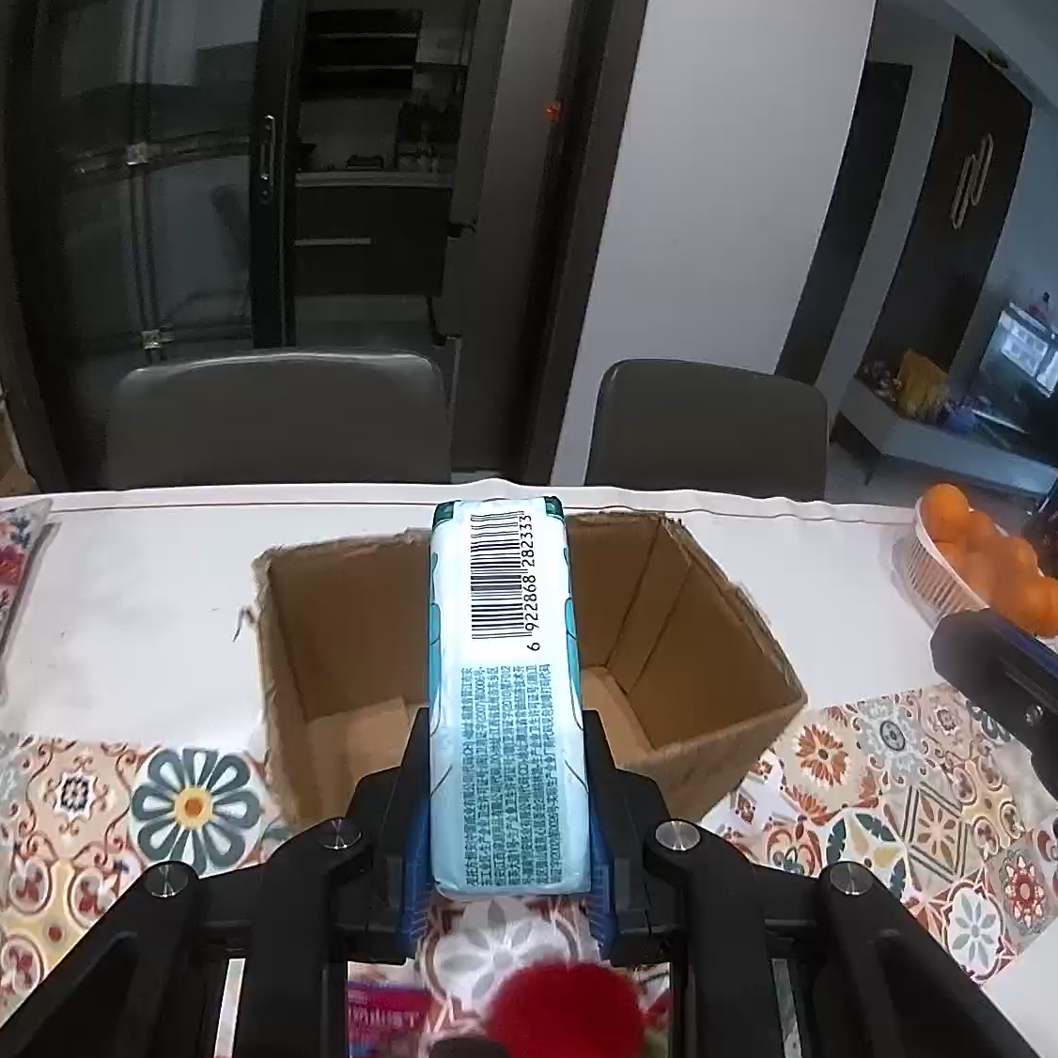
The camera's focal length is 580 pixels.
### Before I do anything, I need to know how wide the light blue tissue pack @ (x=510, y=818) is. Give it in centimeters.
2.5

### Which lies at a shorter distance from the camera: the light blue tissue pack @ (x=510, y=818) or the red fluffy pompom @ (x=567, y=1026)?
light blue tissue pack

